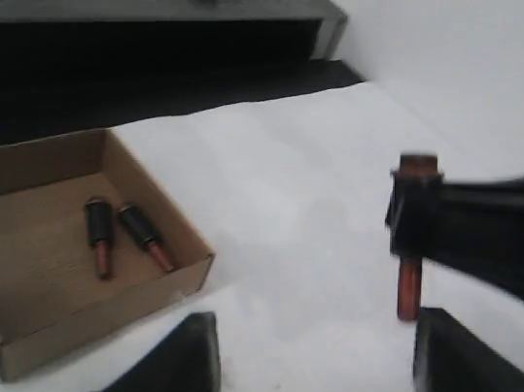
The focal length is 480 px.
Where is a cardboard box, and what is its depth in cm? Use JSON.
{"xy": [56, 308], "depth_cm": 33.8}
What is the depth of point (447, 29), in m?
0.669
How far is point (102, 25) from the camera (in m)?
0.490
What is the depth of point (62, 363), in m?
0.315
